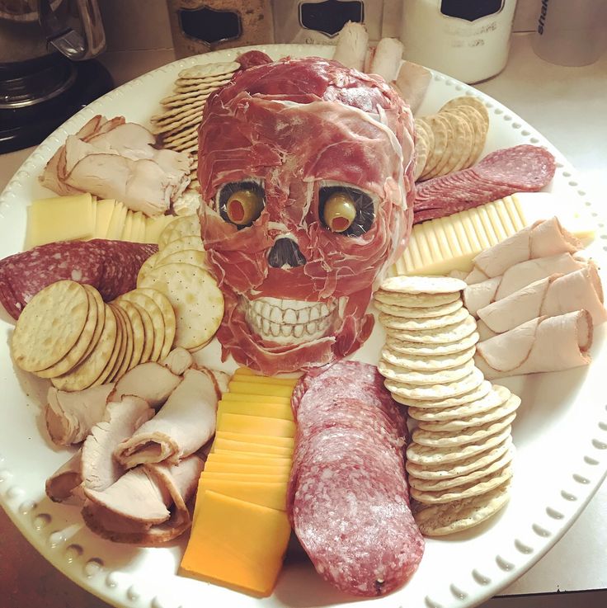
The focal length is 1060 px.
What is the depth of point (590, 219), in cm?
71.5
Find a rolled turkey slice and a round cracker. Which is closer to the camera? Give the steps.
Rolled turkey slice: pixel (548, 300), depth ≈ 65.2 cm
Round cracker: pixel (459, 464), depth ≈ 58.9 cm
Depths: 58.9 < 65.2
Closer: round cracker
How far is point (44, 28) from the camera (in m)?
0.795
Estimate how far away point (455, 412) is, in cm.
60.4
